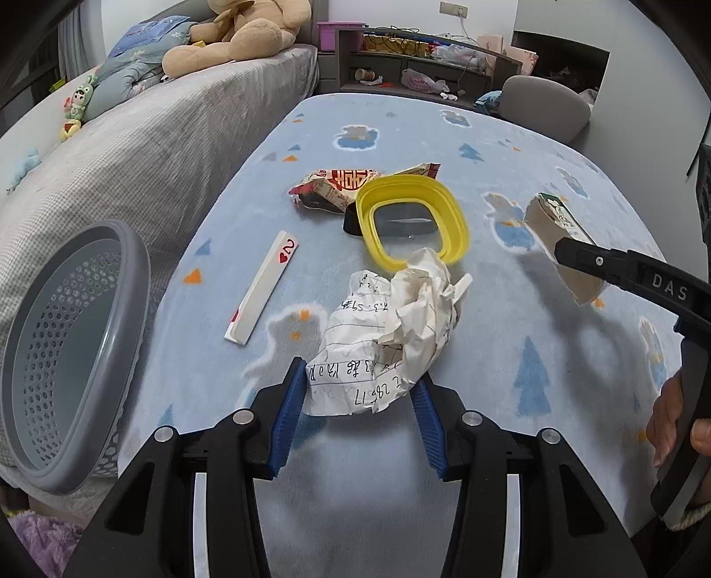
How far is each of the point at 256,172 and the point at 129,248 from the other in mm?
153

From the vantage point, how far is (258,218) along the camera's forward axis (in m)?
0.209

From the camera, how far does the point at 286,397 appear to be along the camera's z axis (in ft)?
0.291

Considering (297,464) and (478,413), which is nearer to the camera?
(478,413)

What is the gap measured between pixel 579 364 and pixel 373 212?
0.187 meters

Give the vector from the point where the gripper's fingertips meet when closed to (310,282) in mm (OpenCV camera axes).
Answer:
(-30, -48, 45)

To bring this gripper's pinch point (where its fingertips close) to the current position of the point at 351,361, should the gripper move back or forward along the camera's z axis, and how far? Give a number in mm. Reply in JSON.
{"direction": "back", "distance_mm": 21}

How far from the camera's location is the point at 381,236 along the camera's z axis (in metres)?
0.200

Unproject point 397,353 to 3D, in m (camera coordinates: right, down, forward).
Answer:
(0.017, 0.021, 0.114)

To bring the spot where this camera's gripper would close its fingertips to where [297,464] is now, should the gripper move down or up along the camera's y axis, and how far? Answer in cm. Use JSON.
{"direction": "down", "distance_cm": 4.5}

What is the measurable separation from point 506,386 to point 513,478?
0.056 metres

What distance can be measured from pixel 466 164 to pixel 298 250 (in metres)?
0.232

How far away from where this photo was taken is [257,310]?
161 millimetres

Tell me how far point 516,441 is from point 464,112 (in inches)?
22.62

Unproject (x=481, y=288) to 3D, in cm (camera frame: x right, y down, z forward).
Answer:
(8.8, -1.1, 18.0)

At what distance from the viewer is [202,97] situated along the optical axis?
40.9cm

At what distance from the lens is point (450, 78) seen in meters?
1.012

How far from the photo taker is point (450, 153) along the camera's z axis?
0.956ft

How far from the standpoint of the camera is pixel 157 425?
117mm

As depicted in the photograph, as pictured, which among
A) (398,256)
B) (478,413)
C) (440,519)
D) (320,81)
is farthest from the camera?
(320,81)

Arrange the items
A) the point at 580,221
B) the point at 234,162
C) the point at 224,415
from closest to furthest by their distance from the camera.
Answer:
the point at 224,415 < the point at 580,221 < the point at 234,162

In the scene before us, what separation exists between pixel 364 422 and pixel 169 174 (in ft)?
1.775

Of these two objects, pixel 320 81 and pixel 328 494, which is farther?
pixel 320 81

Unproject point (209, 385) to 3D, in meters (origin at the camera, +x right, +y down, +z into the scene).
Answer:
(-0.084, 0.047, 0.135)

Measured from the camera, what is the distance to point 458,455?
6.4 cm

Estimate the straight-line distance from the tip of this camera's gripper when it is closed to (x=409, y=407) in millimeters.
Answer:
35

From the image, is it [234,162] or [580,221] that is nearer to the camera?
[580,221]
